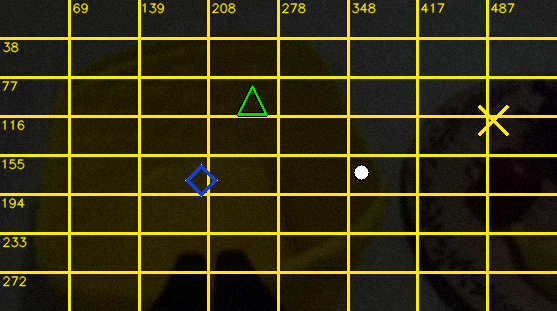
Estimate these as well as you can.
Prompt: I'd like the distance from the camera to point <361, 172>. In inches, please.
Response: 13.7 in

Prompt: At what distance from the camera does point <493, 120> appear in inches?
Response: 20.5 in

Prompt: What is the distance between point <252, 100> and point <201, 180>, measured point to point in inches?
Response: 3.1 in

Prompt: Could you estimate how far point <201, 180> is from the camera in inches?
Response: 19.2 in

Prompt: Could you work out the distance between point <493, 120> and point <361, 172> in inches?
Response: 9.1 in

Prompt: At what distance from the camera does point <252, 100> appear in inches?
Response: 18.8 in

